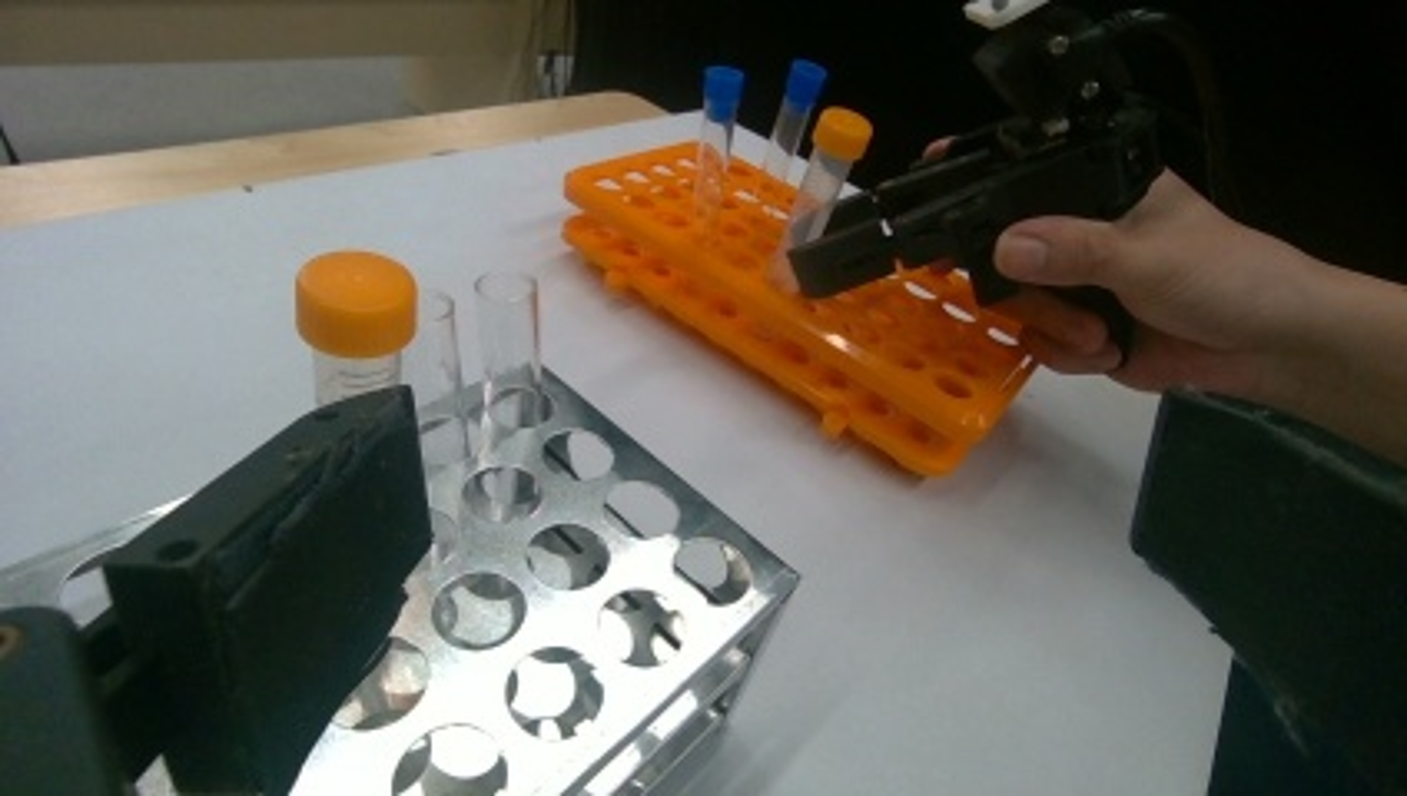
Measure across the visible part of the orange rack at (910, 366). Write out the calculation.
True size ≈ 23.9 cm
Opposite edges: (565, 185), (1004, 411)
Size in the image = sqrt((1004 - 565)^2 + (411 - 185)^2) = 494 px
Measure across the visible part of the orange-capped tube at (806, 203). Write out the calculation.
True size ≈ 7.8 cm
Opposite edges: (771, 275), (852, 112)
Size in the image = sqrt((852 - 771)^2 + (275 - 112)^2) = 182 px
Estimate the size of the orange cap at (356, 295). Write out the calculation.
True size ≈ 2.0 cm
Opposite edges: (356, 253), (356, 356)
Size in the image = 356 - 253 = 103 px
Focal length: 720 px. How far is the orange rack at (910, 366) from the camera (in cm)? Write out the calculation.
Distance = focal length * true size / size in the image = 720 * 23.9 / 494 = 34.8 cm
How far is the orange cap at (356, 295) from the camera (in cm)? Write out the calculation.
Distance = focal length * true size / size in the image = 720 * 2.0 / 103 = 14.0 cm
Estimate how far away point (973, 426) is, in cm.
29.0
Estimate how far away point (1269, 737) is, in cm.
25.6
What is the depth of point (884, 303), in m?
0.346
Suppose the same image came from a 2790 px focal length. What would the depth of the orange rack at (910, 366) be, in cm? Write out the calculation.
Distance = focal length * true size / size in the image = 2790 * 23.9 / 494 = 135.0 cm
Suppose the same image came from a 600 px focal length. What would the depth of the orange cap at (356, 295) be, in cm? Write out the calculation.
Distance = focal length * true size / size in the image = 600 * 2.0 / 103 = 11.7 cm
